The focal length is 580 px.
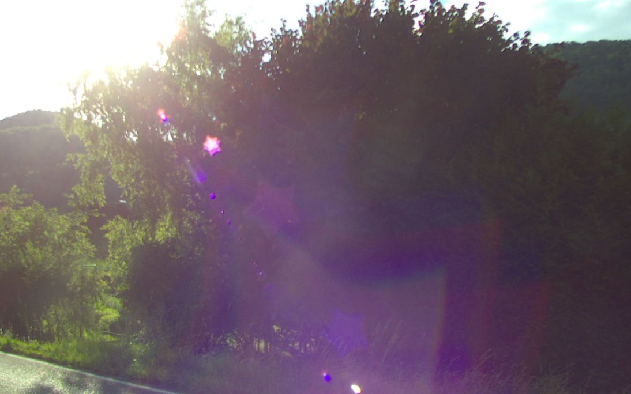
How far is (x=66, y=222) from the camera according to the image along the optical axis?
54.6 ft

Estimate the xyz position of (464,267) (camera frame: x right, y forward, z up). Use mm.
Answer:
(2211, 8995, -1047)

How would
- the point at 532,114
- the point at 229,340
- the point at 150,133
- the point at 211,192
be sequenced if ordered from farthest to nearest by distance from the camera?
the point at 150,133
the point at 229,340
the point at 211,192
the point at 532,114

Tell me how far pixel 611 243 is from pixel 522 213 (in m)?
1.15

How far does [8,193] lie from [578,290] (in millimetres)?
14077

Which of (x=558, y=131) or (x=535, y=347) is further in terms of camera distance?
(x=558, y=131)

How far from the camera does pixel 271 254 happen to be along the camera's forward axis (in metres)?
10.1

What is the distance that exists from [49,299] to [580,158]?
12508 mm

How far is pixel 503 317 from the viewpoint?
29.4ft

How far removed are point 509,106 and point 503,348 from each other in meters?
3.97

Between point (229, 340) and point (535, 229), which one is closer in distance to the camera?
point (535, 229)

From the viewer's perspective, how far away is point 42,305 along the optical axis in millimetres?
14459

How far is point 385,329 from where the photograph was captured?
9977mm

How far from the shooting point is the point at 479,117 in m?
11.1

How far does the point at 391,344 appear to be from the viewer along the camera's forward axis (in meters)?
9.79

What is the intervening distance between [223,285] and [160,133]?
14.4 feet

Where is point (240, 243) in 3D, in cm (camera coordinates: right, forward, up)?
(-144, 1082, -86)

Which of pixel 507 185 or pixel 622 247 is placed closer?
pixel 622 247

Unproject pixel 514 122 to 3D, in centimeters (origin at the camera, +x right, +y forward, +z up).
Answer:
(301, 947, 110)

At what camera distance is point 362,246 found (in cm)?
881

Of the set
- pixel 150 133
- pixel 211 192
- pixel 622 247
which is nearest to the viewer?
pixel 622 247

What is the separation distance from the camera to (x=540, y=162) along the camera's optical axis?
9.31 m

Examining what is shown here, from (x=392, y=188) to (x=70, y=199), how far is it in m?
10.7
